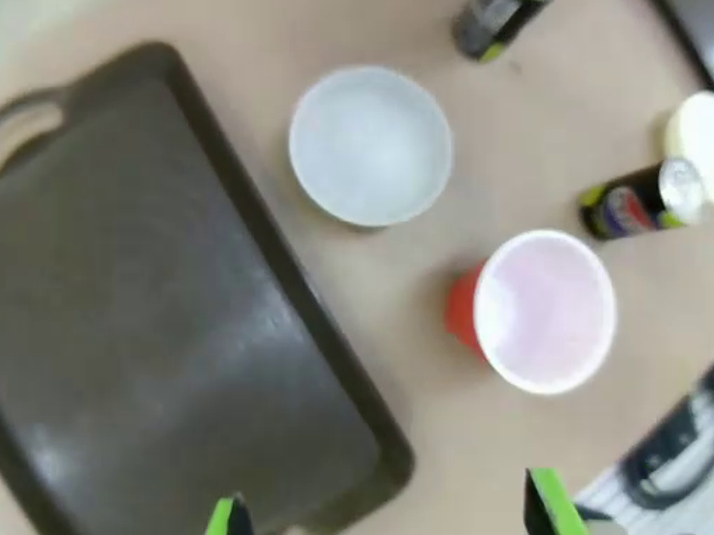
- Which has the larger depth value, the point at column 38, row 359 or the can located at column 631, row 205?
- the can located at column 631, row 205
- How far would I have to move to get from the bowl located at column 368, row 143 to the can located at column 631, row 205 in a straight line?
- 8.6in
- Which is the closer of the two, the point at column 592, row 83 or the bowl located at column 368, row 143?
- the bowl located at column 368, row 143
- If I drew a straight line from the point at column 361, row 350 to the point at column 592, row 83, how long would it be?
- 14.1in
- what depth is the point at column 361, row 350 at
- 15.4in
